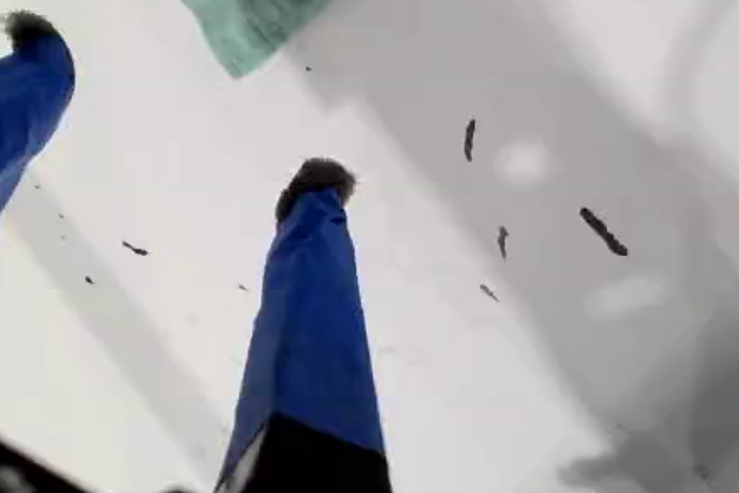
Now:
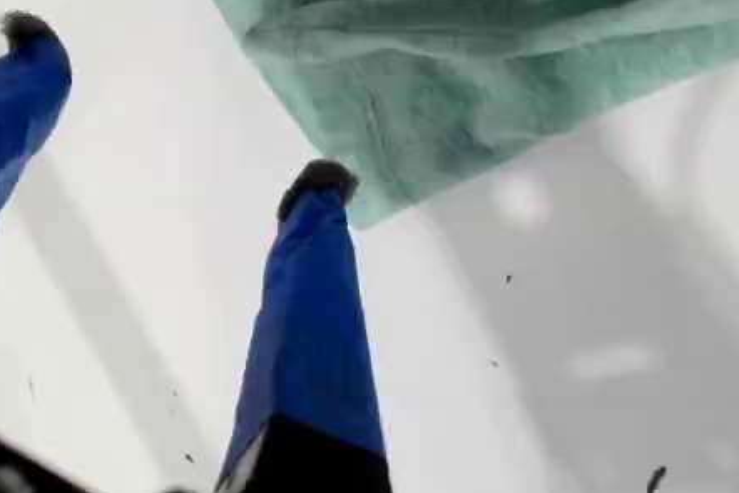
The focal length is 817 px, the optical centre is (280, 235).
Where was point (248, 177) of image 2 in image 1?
out of view
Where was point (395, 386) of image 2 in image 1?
[230, 133]
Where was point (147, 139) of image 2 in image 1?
out of view
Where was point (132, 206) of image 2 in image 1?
out of view
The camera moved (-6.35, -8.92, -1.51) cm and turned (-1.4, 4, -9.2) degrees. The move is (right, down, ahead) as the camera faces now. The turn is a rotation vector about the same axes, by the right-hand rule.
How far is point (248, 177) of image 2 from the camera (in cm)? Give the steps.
Match in image 1: out of view, so can't triangulate
Depth by eye ~ 25.8 cm
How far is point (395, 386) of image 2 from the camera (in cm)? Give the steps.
Match in image 1: (230, 133)
Lens distortion: small
Corrected for the turn = (230, 133) rotated by (1.4, -4, 9.2) degrees = (191, 101)
Parallax in y = 101 - 386 = -285 px
Pixels from centre = 101 - 235 = -134 px
Depth = (focal length * move down - pixels from centre * move ahead) / parallax = (817 * (-8.92) - (-134) * (-1.51)) / (-285) = (-7287.64 - 202.34) / (-285) = -7489.98 / (-285) = 26.3 cm
